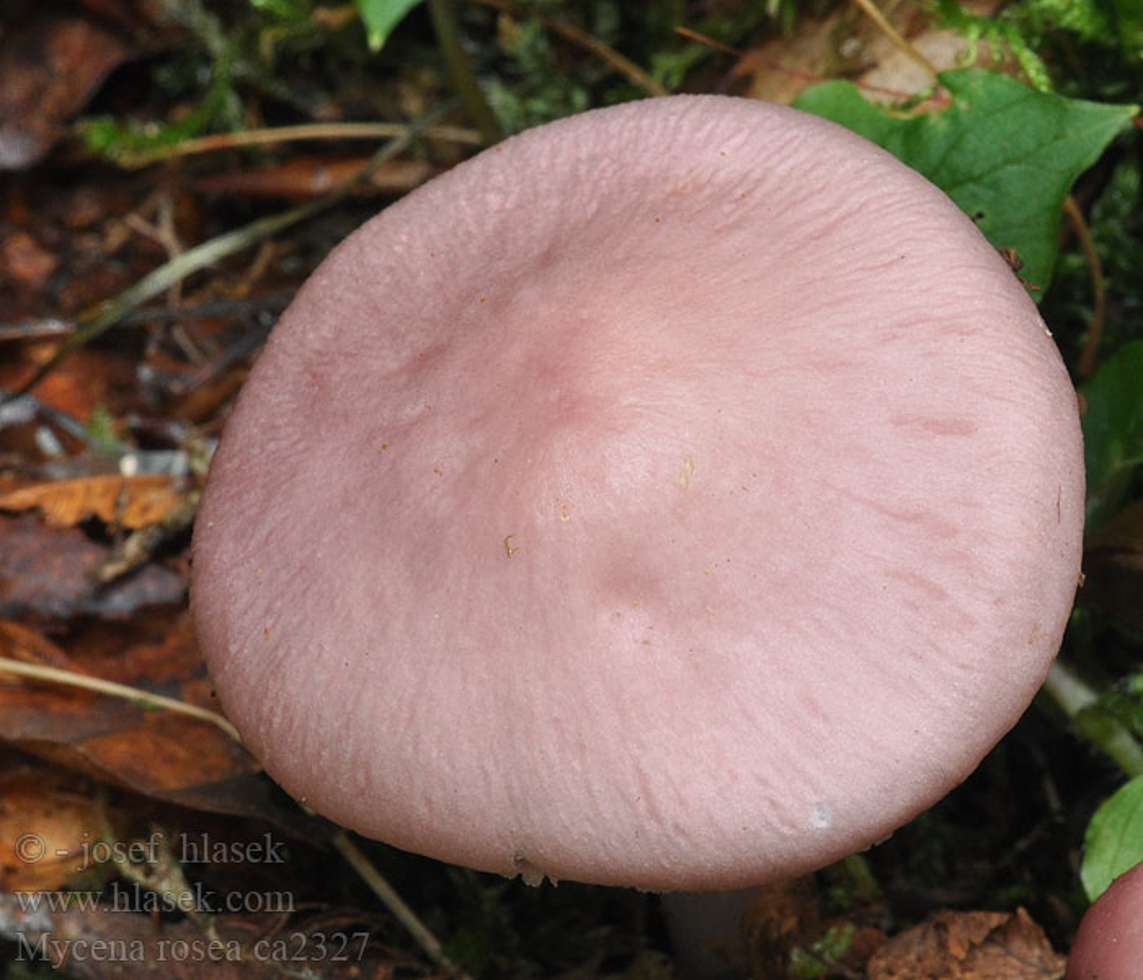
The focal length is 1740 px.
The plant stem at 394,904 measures 1 mm across.
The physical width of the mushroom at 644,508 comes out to 47 mm.
